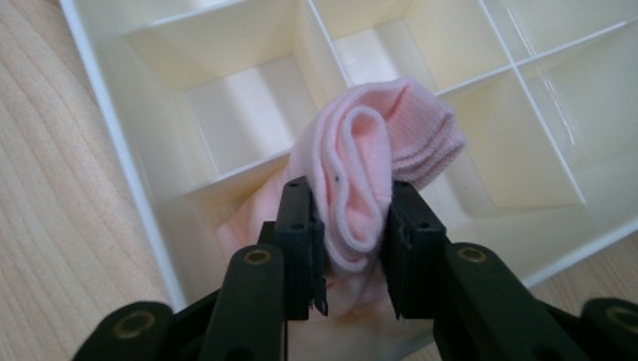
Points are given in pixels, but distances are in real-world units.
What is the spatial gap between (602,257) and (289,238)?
184 mm

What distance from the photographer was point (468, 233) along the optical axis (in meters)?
0.16

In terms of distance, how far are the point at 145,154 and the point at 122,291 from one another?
8.8 cm

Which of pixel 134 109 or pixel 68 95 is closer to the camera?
pixel 134 109

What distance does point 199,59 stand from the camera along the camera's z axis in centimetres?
13.4

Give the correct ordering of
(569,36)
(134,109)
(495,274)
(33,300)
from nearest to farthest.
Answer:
(495,274)
(134,109)
(33,300)
(569,36)

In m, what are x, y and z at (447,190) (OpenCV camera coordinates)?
(0.064, 0.005, 0.162)

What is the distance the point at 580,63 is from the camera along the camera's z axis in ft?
0.51

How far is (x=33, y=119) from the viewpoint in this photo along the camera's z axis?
14.6cm

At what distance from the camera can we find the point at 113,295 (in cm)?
13.9

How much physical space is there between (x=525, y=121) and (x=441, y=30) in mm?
56

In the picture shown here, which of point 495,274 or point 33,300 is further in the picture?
point 33,300

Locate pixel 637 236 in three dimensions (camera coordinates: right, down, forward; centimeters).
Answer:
(16.9, 3.0, 17.2)

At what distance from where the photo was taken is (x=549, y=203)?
0.430 ft

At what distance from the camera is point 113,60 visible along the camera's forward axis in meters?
0.09

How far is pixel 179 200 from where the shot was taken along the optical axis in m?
0.10

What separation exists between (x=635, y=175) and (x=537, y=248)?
63 mm
